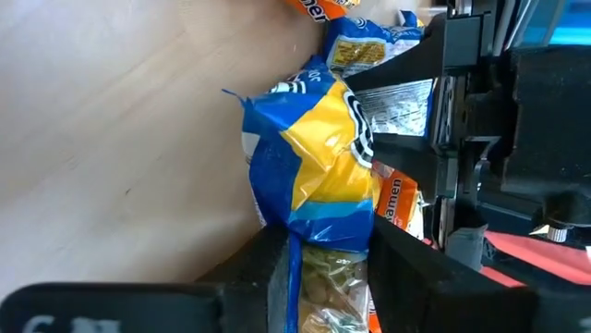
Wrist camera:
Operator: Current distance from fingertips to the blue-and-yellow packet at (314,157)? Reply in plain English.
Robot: Distance from the claw tips to the blue-and-yellow packet at (314,157) is estimated at 1.5 inches.
